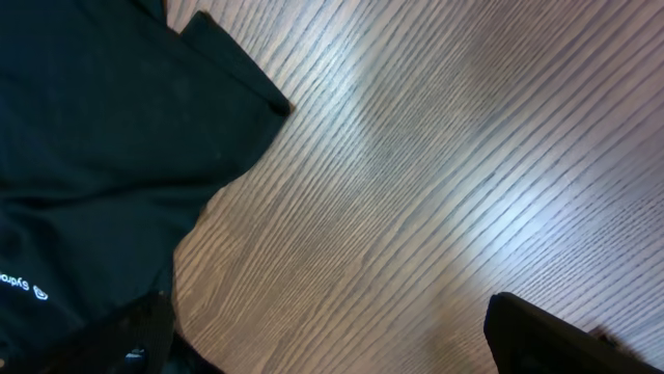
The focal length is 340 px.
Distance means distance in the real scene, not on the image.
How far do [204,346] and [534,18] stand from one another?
44.3 cm

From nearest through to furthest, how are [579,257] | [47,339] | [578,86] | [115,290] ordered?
1. [578,86]
2. [579,257]
3. [115,290]
4. [47,339]

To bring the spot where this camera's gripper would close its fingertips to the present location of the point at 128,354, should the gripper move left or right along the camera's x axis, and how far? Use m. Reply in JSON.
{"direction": "left", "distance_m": 0.046}

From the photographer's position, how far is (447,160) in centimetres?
25.6

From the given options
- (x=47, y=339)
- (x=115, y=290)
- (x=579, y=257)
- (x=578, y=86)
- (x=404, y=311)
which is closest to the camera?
(x=578, y=86)

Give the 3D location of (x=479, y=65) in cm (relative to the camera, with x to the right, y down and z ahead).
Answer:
(10.2, -8.1, 22.7)

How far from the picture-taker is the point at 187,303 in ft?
1.22

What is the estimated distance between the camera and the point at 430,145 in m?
0.25

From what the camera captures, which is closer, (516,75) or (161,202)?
(516,75)

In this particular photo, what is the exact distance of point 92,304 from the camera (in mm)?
377

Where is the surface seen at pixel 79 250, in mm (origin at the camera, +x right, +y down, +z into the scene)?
(-267, 70, 356)

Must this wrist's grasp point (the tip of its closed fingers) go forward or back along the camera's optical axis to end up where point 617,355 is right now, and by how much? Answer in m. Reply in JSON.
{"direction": "back", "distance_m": 0.036}

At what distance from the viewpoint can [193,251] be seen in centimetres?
34.1

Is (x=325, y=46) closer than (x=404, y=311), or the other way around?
(x=325, y=46)

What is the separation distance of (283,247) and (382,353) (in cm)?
15.2

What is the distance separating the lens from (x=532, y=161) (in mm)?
244

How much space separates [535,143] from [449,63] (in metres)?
0.09

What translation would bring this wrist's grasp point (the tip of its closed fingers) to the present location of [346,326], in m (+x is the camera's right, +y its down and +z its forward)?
(0.017, 0.107, 0.244)

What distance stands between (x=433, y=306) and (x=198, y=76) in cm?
28.5

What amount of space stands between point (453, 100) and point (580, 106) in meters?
0.08

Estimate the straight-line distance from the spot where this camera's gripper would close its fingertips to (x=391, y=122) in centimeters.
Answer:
18.5

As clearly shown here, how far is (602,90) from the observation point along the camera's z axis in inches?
8.60

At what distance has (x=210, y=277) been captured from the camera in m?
0.35

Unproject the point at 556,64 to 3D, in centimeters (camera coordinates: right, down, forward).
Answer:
(14.9, -7.9, 21.8)

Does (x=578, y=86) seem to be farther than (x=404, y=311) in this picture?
No

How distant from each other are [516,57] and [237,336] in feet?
1.22

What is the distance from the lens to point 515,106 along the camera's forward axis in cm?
23.2
